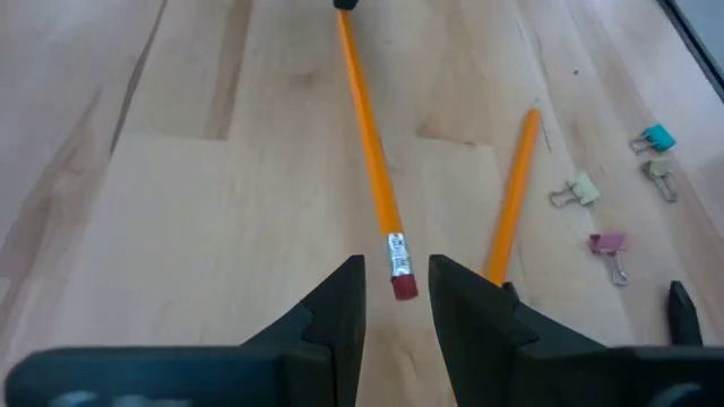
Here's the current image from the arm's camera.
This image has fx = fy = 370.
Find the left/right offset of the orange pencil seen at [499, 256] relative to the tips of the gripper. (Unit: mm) 48 right
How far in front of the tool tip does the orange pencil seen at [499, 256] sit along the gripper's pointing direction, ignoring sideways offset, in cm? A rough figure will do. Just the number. 5
